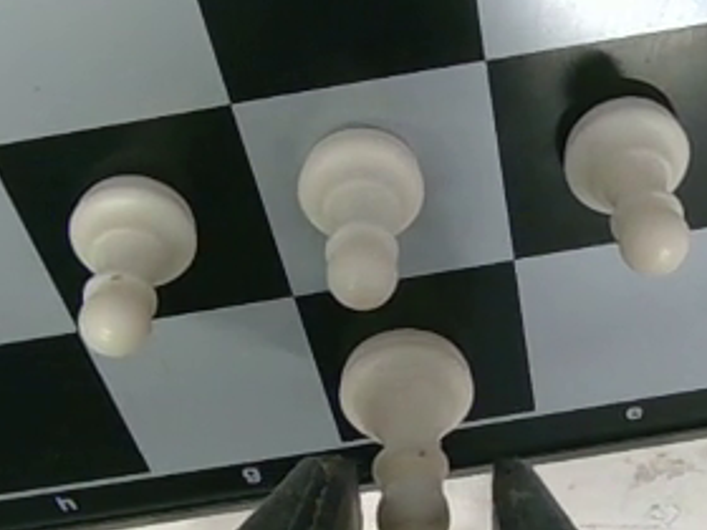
- Kindly provide the distance between pixel x=698, y=329 and pixel x=185, y=180. (Unit: cm) Answer in JSON.
- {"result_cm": 7.8}
- How far away from the viewer does pixel x=486, y=198 sit? (Unit: cm) Answer in JSON.
- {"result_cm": 14.6}
- Give me the depth of pixel x=185, y=180. (Unit: cm) Answer in JSON.
- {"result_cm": 14.5}
- Determine the distance from pixel x=516, y=99 to pixel x=167, y=170. (Unit: cm) Answer in JSON.
- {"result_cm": 4.5}
- Any idea how far pixel x=59, y=198 is from pixel x=309, y=180? (Unit: cm) Answer in JSON.
- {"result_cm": 3.3}
